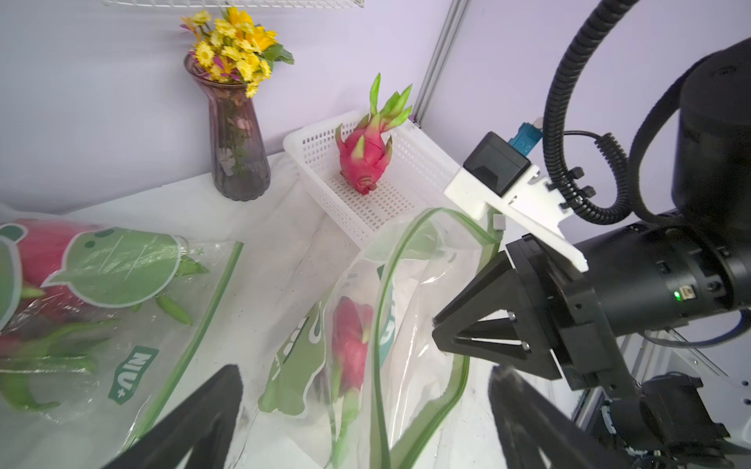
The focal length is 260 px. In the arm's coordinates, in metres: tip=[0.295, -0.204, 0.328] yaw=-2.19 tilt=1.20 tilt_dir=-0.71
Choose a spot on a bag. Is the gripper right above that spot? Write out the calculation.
Bag: at (110, 295)
Going straight down, the gripper lands at: (313, 448)
Gap right in the image ≈ -0.258 m
Gap up in the image ≈ 0.128 m
Image right, in the arm's axes = (cos(yaw), sin(yaw)) = (cos(-2.19), sin(-2.19)) = (-0.580, -0.814)
Image up, in the arm's axes = (-sin(yaw), cos(yaw)) = (0.814, -0.580)
Move = gap right × image right + gap up × image up = -0.258 × (-0.580, -0.814) + 0.128 × (0.814, -0.580) = (0.254, 0.136) m
New position = tip + move = (0.295, -0.204) + (0.254, 0.136) = (0.549, -0.068) m
Distance to move = √(0.254² + 0.136²) = 0.288 m
Lined up (within 0.02 m)? 0.288 ≥ 0.02, so no
